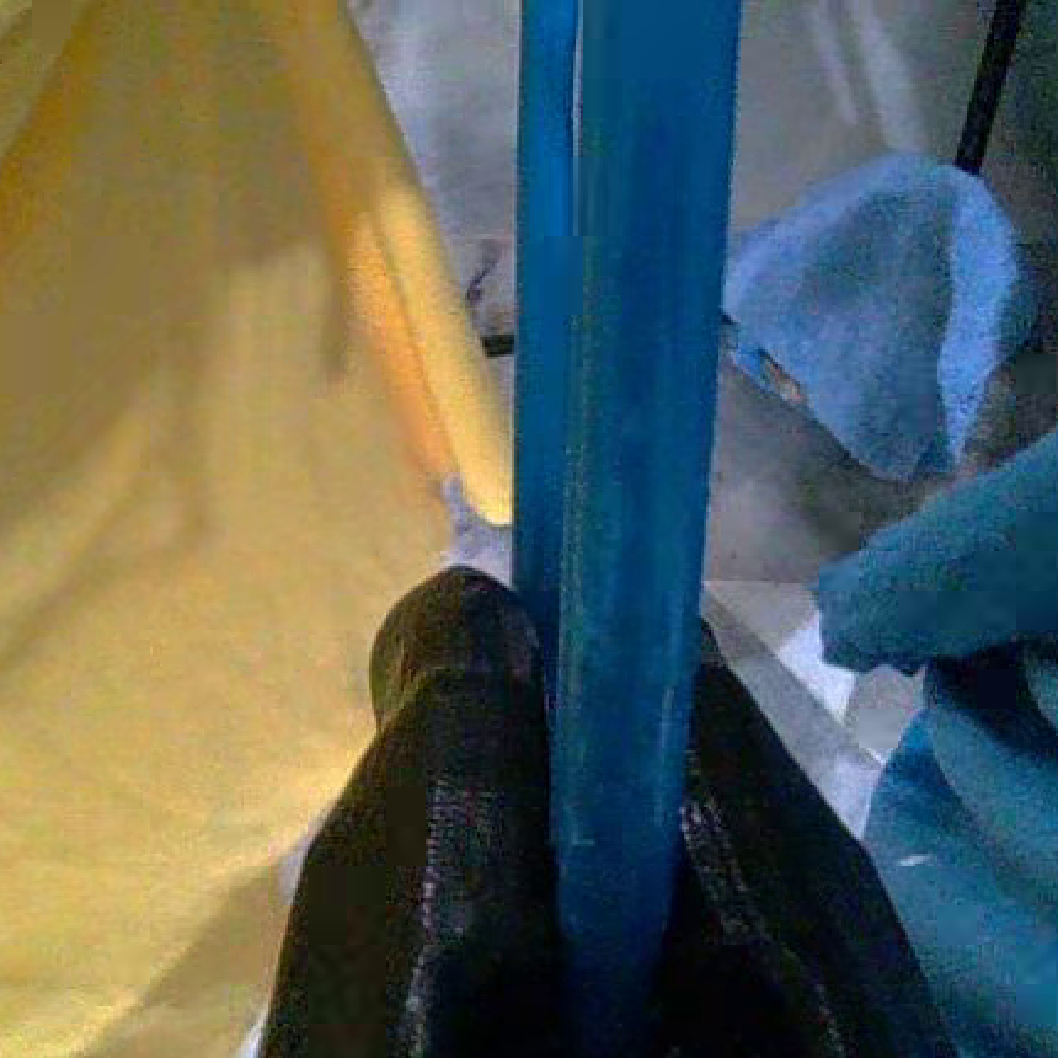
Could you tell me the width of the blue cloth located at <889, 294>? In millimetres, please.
About 190 mm
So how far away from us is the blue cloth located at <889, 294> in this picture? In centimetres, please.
About 71.3 cm
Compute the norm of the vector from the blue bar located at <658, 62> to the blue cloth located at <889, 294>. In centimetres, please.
About 73.9 cm
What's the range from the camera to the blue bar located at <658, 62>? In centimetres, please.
About 5.8 cm
